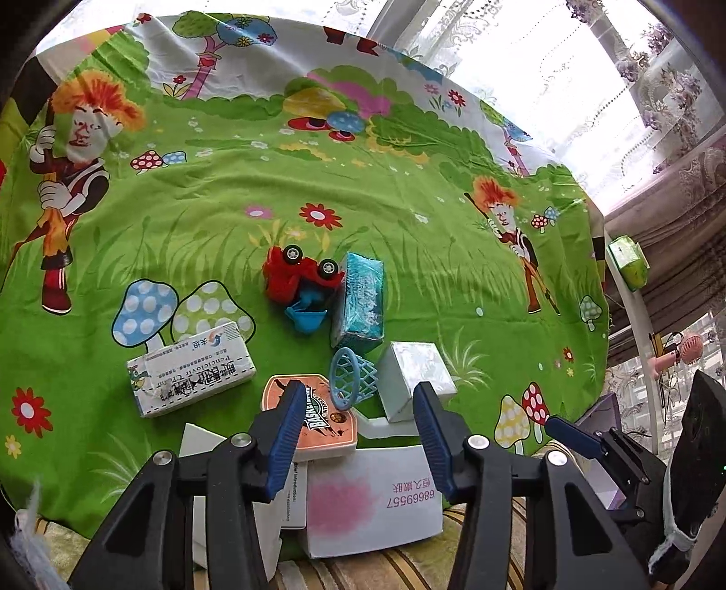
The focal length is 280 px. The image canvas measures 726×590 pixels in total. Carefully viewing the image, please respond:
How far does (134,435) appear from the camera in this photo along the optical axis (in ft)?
0.375

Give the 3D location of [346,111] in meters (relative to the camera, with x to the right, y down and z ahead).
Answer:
(-0.017, -0.294, 0.329)

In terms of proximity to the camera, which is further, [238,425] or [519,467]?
[238,425]

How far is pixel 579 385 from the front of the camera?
0.320m

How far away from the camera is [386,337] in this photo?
221mm

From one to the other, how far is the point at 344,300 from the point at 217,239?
111 millimetres

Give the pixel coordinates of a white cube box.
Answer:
[415,376]

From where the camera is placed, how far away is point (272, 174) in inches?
9.73

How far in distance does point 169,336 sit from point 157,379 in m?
0.041

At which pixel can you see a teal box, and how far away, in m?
(361,300), 0.191 m

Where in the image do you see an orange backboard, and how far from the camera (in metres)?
(317,422), 0.136 metres

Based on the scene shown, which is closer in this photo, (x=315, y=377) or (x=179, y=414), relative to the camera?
(x=179, y=414)

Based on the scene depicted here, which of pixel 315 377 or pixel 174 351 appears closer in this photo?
pixel 174 351

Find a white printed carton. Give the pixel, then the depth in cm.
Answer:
(191,373), 12.8 cm

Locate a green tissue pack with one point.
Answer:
(628, 263)

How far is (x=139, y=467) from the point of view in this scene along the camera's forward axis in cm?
10.8

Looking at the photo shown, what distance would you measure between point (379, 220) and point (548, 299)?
310mm

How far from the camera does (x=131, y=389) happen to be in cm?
12.4

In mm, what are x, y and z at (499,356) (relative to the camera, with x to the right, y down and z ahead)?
(149, 45, 266)

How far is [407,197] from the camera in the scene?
31.8 cm

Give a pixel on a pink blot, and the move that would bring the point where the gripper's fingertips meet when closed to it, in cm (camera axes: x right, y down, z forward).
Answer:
(342, 505), offset (-0.8, 6.7, -0.7)

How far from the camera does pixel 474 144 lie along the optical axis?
0.420m

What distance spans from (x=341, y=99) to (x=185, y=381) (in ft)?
1.336
